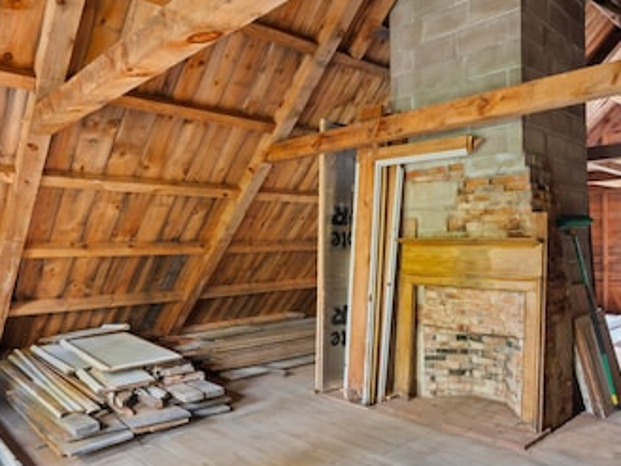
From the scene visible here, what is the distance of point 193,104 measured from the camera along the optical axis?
426 centimetres

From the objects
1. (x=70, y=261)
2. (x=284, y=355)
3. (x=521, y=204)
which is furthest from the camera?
(x=284, y=355)

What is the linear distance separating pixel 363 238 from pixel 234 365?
2.09 meters

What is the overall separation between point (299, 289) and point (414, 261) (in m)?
2.96

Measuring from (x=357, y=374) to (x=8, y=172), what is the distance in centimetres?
324

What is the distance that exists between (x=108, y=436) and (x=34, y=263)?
1904mm

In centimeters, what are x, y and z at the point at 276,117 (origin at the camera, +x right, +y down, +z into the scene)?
(-33, -106, 482)

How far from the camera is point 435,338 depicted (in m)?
4.44

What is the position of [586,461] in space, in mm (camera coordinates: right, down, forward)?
(1733, 1447, 3263)

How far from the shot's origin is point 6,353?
503 cm

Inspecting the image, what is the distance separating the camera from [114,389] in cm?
385

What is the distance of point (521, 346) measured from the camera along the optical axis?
3.91 metres

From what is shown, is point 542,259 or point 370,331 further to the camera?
point 370,331

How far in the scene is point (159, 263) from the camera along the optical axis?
541 cm

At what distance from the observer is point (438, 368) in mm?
4425

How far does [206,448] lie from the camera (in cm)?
351

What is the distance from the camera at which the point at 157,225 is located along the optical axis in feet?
16.5

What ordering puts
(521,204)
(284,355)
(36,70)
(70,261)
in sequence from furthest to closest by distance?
(284,355) > (70,261) > (521,204) > (36,70)

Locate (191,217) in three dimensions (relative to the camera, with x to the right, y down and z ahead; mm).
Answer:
(-1218, -146, 5192)

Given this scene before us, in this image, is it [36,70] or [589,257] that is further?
[589,257]

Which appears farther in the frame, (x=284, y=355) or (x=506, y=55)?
(x=284, y=355)

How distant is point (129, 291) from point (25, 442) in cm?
203

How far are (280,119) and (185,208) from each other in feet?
4.19
